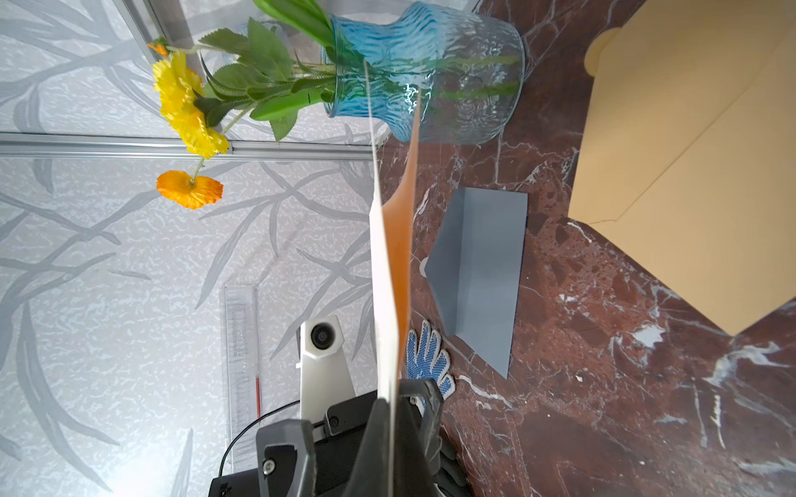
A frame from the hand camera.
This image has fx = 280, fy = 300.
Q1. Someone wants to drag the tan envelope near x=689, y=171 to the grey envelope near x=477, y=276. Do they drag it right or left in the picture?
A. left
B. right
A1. A.

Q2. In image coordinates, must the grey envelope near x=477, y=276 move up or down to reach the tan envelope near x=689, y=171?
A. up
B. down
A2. A.

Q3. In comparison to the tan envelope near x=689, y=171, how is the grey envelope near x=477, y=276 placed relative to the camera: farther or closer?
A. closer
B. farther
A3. B.

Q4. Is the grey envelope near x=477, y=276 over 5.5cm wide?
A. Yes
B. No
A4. A.

